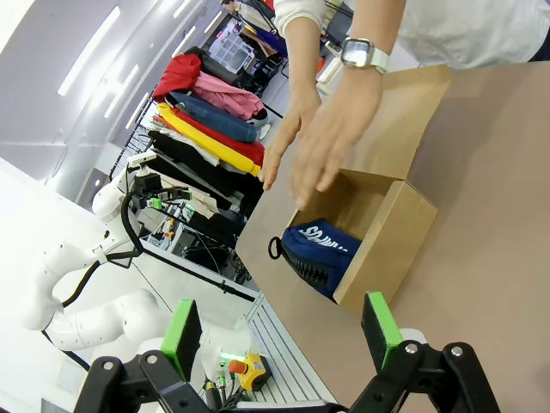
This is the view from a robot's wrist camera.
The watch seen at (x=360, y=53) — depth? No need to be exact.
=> 33 centimeters.
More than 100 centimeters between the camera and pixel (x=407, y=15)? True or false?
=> False.
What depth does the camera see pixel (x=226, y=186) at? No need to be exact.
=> 201 centimeters.
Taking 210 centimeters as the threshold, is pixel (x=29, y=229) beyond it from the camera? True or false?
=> False.
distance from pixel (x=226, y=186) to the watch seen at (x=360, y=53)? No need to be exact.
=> 173 centimeters.
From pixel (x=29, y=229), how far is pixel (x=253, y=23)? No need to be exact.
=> 359 centimeters.
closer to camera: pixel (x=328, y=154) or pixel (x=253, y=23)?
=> Pixel (x=328, y=154).
